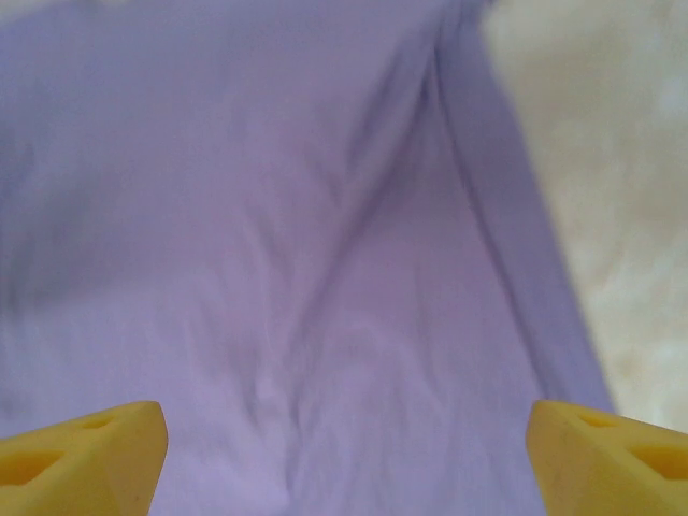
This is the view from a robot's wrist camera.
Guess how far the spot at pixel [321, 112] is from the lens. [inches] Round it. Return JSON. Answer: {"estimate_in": 11}
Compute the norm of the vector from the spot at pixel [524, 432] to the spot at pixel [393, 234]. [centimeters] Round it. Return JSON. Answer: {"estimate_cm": 12}
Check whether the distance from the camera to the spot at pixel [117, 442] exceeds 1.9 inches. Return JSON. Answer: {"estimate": true}
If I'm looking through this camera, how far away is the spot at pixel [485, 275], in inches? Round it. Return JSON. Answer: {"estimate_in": 9}
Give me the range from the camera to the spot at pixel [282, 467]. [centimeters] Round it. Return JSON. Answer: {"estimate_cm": 24}
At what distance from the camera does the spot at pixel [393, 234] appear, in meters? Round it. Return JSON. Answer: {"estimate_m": 0.25}
